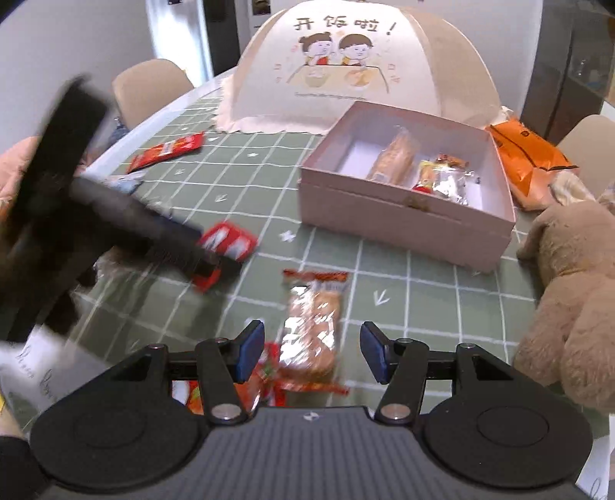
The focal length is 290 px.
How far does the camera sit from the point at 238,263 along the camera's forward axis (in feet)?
0.821

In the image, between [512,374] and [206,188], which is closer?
[512,374]

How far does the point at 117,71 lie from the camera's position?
1505mm

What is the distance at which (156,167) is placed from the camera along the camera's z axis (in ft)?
1.290

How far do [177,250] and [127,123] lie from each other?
0.990m

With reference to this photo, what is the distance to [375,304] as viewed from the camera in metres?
0.230

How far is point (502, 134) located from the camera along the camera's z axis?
1.054 ft

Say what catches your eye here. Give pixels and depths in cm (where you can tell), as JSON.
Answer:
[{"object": "clear-wrapped brown pastry", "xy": [313, 335]}, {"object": "pink open box", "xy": [408, 215], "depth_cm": 23.7}]

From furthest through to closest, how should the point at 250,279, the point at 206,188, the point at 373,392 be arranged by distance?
the point at 206,188 > the point at 250,279 > the point at 373,392

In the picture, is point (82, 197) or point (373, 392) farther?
point (373, 392)

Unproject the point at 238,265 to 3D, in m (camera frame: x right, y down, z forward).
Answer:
(-0.064, 0.005, 0.249)

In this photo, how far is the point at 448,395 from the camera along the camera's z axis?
0.574 ft

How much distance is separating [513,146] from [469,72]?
0.318m

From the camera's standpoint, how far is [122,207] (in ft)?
0.443

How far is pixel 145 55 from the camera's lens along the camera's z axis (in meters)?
1.703

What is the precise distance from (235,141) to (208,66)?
3.133m

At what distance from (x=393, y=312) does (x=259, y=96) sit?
0.426 m

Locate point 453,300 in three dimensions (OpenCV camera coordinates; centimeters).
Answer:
(12.5, 3.6, 22.7)
